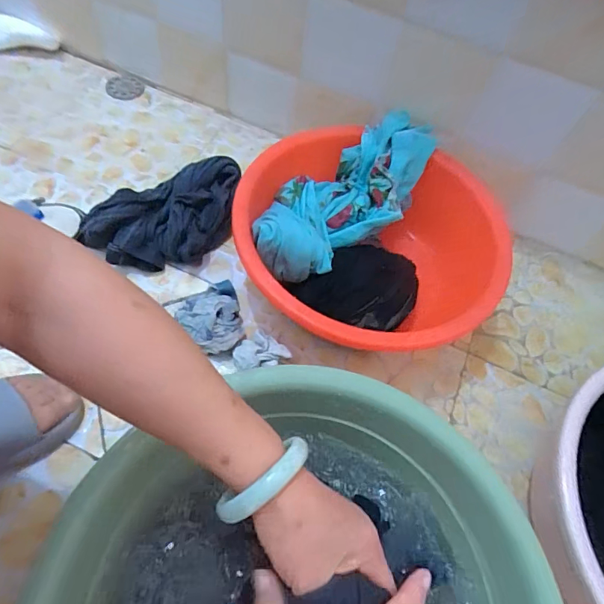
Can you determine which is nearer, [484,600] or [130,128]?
[484,600]

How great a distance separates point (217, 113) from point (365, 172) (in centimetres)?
34.4

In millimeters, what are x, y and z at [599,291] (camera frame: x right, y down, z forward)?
(540, -18, 767)

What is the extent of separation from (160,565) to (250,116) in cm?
74.2

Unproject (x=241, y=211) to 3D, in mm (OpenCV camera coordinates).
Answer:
(-82, -122, 570)

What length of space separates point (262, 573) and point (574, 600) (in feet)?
1.480

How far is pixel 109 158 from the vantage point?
28.93 inches

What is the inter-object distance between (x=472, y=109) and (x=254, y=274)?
1.619 feet

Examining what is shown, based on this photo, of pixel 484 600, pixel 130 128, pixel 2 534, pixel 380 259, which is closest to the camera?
pixel 484 600

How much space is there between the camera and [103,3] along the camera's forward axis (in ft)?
2.314

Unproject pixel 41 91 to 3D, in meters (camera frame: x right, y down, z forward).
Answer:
(-0.471, -0.380, 0.763)

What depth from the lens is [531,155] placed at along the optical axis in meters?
0.779

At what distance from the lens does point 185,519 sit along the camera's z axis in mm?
442

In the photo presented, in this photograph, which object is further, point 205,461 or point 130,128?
point 130,128

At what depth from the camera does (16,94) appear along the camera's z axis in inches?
29.86

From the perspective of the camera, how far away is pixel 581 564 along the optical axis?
405 millimetres

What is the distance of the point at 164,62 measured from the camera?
76.2cm

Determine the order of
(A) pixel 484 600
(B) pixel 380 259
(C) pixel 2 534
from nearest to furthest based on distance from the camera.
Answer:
(A) pixel 484 600, (C) pixel 2 534, (B) pixel 380 259

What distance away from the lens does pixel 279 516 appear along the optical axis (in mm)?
274

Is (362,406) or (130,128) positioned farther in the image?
(130,128)

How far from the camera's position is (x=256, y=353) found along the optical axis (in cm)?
58.4

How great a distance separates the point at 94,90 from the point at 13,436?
63.4 cm

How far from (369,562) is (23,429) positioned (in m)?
0.437
